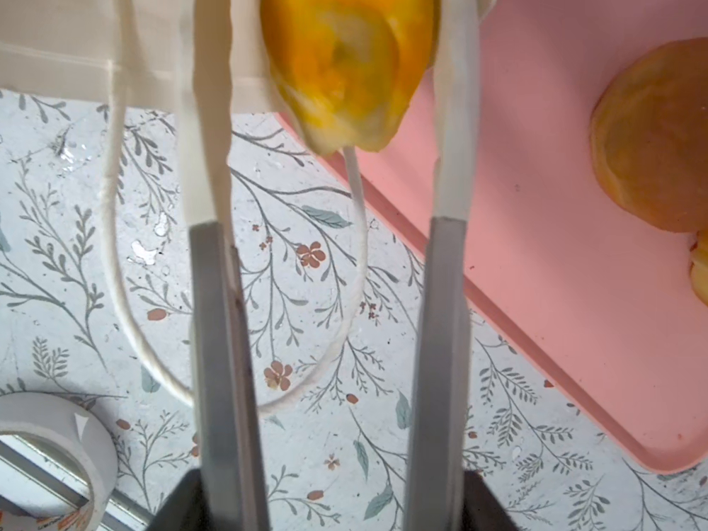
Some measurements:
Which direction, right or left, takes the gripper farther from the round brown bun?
left
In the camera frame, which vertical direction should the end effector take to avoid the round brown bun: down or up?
down
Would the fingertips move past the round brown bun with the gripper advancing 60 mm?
No.
